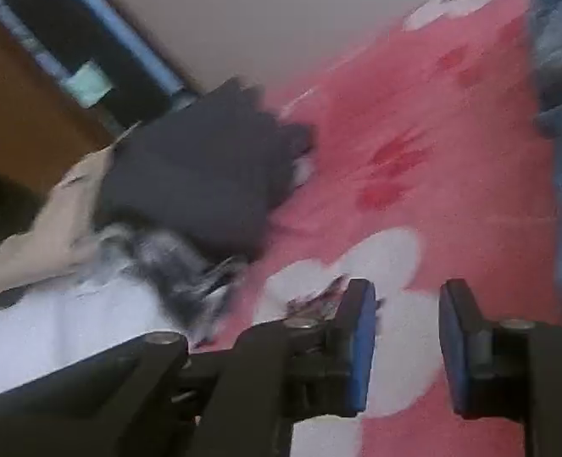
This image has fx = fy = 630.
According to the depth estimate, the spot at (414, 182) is 57.7 cm from the camera.
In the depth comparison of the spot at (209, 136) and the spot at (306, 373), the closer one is the spot at (306, 373).
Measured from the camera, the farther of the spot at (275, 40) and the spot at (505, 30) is the spot at (275, 40).
